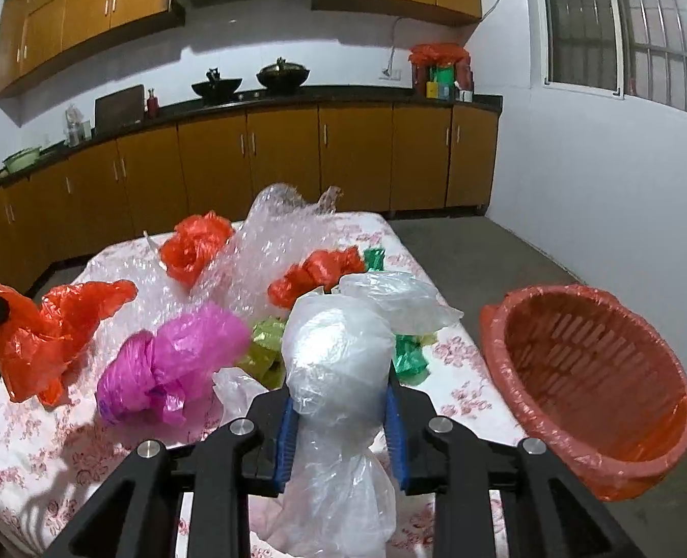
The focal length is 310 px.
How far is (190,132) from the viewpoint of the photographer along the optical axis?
4.500 feet

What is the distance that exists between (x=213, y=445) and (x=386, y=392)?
60 mm

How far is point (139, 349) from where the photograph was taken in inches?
7.42

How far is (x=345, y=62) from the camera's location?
5.929ft

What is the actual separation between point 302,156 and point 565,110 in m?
1.46

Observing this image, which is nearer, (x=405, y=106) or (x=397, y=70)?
(x=405, y=106)

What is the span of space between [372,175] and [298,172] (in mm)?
421

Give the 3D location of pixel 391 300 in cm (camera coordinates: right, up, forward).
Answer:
(1.9, -0.8, 12.5)

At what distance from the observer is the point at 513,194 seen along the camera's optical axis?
5.676 ft

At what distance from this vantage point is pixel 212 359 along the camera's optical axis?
197mm

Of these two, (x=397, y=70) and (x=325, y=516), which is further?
(x=397, y=70)

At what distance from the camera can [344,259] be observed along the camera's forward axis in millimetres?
306

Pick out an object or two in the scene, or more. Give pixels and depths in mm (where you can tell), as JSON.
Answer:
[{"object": "lined red basket", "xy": [592, 390], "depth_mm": 333}, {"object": "pink bag", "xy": [173, 359], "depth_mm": 185}, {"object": "bunched clear bag", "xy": [339, 364]}]

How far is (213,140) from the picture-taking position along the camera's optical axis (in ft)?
4.68

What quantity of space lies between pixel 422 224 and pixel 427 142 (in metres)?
0.52

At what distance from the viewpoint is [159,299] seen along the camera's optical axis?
307 millimetres

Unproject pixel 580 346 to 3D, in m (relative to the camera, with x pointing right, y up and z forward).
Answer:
(0.340, -0.094, 0.348)

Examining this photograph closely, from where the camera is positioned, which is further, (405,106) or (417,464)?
(405,106)
